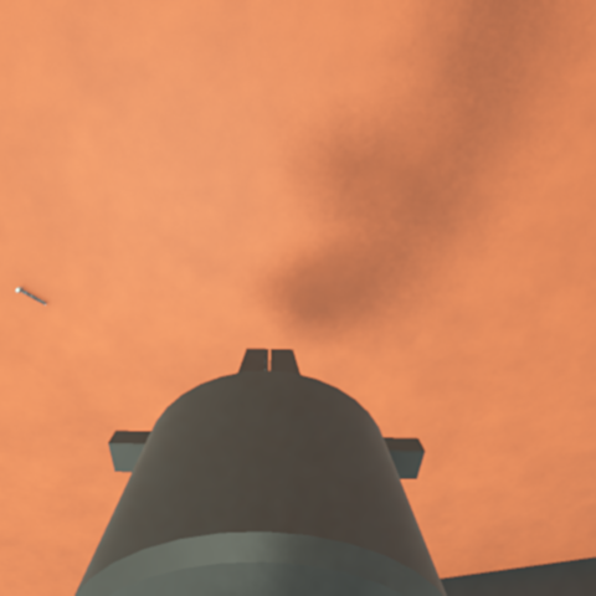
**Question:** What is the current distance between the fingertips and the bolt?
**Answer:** about 8.9 inches

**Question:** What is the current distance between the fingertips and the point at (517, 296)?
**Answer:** about 9.9 inches

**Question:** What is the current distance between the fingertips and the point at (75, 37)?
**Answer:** about 9.3 inches

